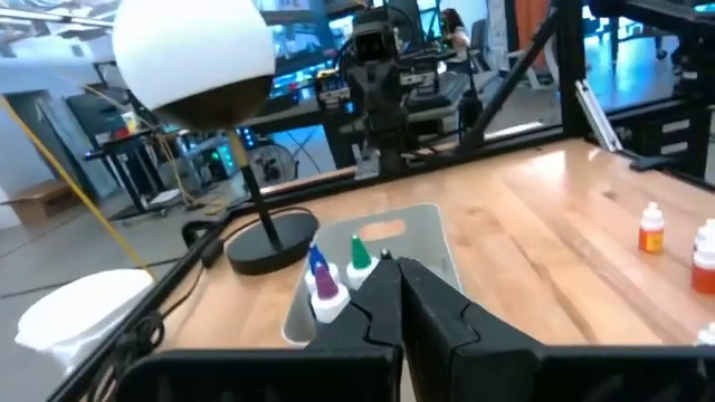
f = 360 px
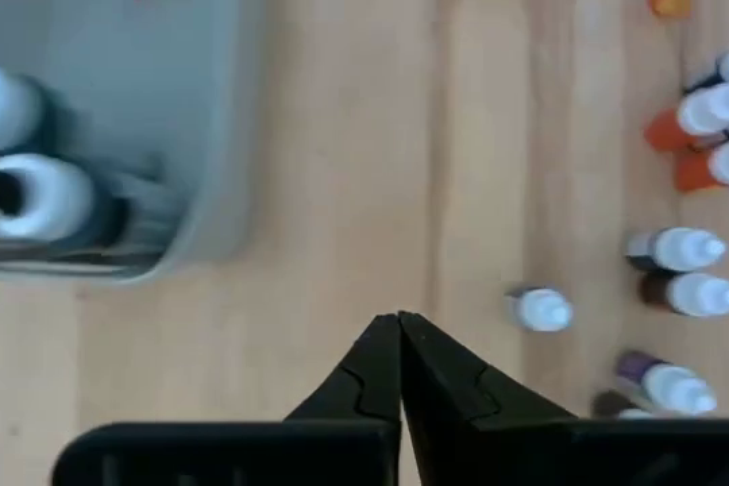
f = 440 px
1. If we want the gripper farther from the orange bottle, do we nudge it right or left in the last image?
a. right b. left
b
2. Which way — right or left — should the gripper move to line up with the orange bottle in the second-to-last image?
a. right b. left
a
